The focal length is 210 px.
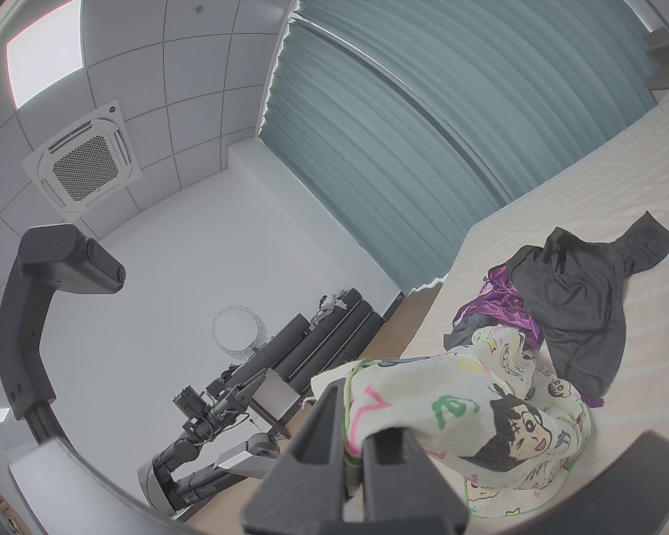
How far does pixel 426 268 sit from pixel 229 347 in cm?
223.0

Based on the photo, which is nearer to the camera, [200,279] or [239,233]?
[200,279]

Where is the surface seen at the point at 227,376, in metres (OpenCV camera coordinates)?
(-0.990, 0.990, 1.717)

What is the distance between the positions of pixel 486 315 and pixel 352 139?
6.305 ft

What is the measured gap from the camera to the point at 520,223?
0.77 meters

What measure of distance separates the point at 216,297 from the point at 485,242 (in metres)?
2.38

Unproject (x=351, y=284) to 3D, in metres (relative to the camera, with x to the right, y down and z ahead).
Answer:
(0.193, 0.186, 2.383)

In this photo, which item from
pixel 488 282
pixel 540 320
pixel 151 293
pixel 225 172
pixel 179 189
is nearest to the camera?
pixel 540 320

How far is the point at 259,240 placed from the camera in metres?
2.51

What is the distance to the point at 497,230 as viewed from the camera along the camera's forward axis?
3.028 ft

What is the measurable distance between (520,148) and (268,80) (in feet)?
8.42

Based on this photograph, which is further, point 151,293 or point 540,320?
point 151,293

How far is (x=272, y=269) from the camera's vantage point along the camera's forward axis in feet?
8.03

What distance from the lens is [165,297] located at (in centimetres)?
188.9

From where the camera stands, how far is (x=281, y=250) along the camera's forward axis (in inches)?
101.29

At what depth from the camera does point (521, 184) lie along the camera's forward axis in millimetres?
1115

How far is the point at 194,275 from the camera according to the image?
2.09 meters

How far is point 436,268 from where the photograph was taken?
210.6cm

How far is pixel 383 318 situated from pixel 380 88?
2261mm

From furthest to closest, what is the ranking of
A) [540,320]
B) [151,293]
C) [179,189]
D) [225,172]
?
1. [225,172]
2. [179,189]
3. [151,293]
4. [540,320]

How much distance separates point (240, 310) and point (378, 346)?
57.92 inches

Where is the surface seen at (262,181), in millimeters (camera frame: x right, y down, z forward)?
(-876, -1027, 2406)

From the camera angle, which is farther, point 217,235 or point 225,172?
point 225,172
